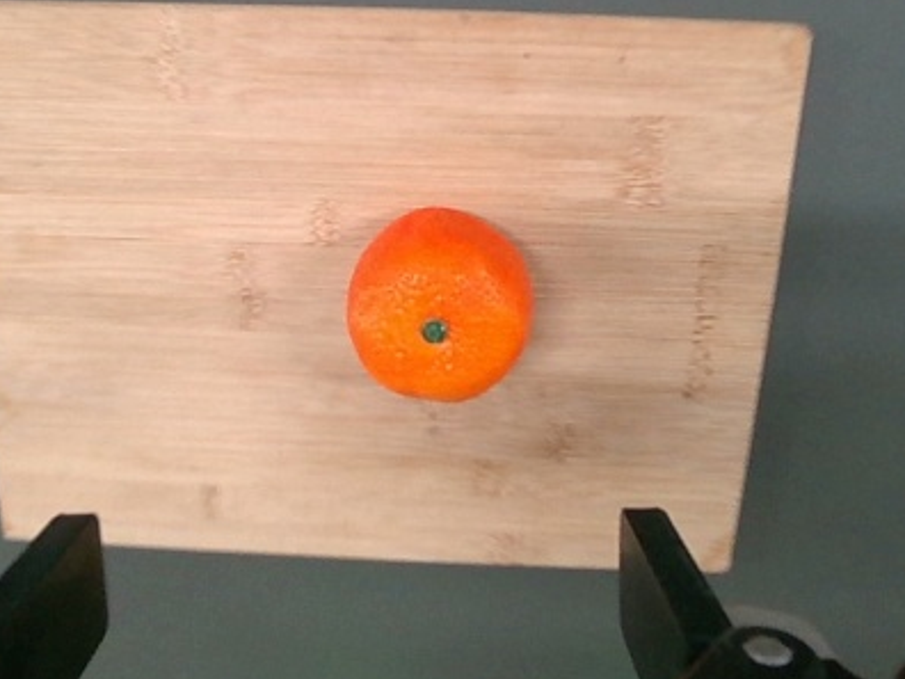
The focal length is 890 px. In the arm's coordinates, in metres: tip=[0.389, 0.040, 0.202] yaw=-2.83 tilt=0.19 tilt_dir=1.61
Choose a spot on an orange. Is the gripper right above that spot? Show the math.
Orange: pixel (442, 302)
Where the gripper would land: (410, 304)
Offset right in the image ≈ 0.011 m
Offset up in the image ≈ 0.001 m
Image right, in the arm's axes = (cos(yaw), sin(yaw)) = (cos(-2.83), sin(-2.83)) = (-0.952, -0.307)
Image up, in the arm's axes = (-sin(yaw), cos(yaw)) = (0.307, -0.952)
Move = offset right × image right + offset up × image up = 0.011 × (-0.952, -0.307) + 0.001 × (0.307, -0.952) = (-0.010, -0.004) m
Goal = tip + move = (0.389, 0.040) + (-0.010, -0.004) = (0.379, 0.036) m
Length of the move = √((-0.010)² + (-0.004)²) = 0.011 m
Lined up (within 0.02 m)? 0.011 < 0.02, so yes
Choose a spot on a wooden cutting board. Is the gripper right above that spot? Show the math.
Wooden cutting board: pixel (181, 172)
Where the gripper would land: (410, 304)
Offset right in the image ≈ -0.093 m
Offset up in the image ≈ 0.036 m
Image right, in the arm's axes = (cos(yaw), sin(yaw)) = (cos(-2.83), sin(-2.83)) = (-0.952, -0.307)
Image up, in the arm's axes = (-sin(yaw), cos(yaw)) = (0.307, -0.952)
Move = offset right × image right + offset up × image up = -0.093 × (-0.952, -0.307) + 0.036 × (0.307, -0.952) = (0.100, -0.006) m
Goal = tip + move = (0.389, 0.040) + (0.100, -0.006) = (0.489, 0.034) m
Length of the move = √(0.100² + (-0.006)²) = 0.100 m
Lined up (within 0.02 m)? 0.100 ≥ 0.02, so no
